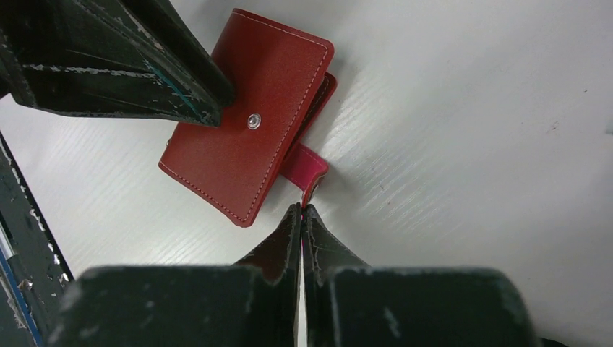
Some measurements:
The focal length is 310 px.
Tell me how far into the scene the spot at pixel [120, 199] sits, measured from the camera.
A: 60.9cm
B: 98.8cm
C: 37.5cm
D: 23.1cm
D
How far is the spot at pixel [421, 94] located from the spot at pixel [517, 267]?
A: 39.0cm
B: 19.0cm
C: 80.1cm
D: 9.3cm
D
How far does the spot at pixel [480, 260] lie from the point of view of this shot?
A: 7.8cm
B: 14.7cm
B
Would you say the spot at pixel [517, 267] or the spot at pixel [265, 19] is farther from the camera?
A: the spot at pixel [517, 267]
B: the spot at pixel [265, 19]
B
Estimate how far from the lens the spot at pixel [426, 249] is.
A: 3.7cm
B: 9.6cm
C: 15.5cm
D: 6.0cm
C
